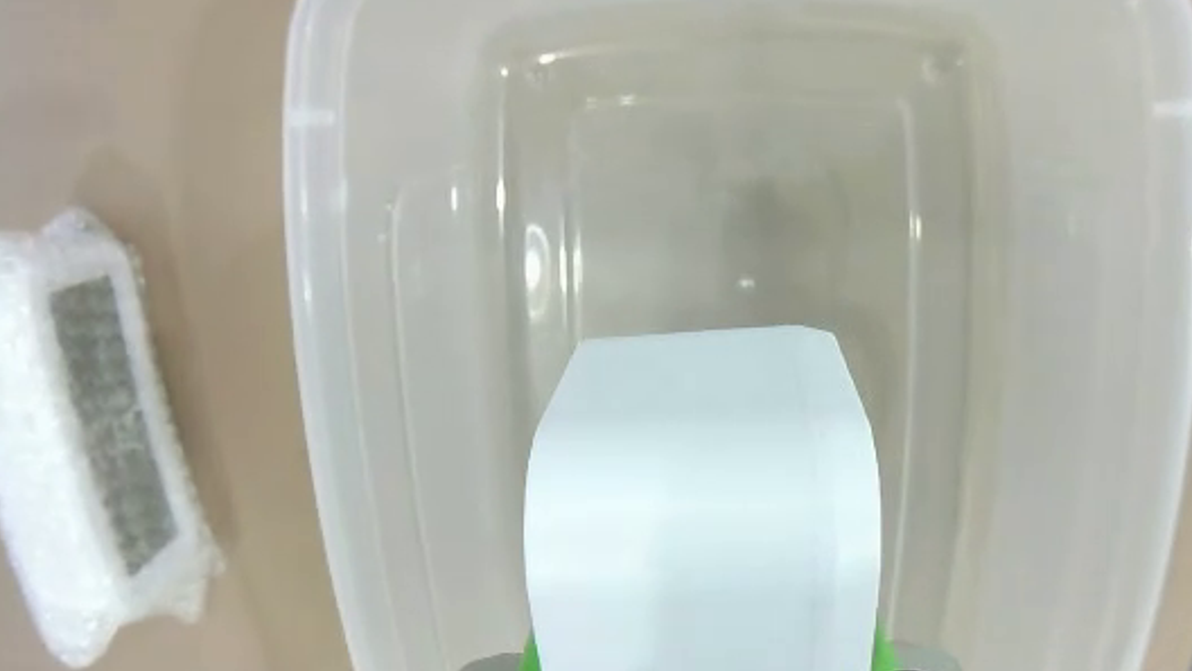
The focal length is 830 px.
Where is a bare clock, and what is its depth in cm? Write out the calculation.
Position in the image: (696, 516)
Edge pixels: (529, 602), (877, 602)
Size in the image = 877 - 529 = 348 px
Real size ≈ 4.2 cm
Depth = focal length · real size / size in the image = 830 · 4.2 / 348 = 10.0 cm
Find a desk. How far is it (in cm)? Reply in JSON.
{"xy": [156, 64], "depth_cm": 25.4}
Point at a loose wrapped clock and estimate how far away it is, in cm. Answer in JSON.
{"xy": [86, 425], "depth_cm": 23.2}
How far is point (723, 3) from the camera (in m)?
0.246
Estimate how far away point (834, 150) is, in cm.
26.2
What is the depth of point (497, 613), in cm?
30.5
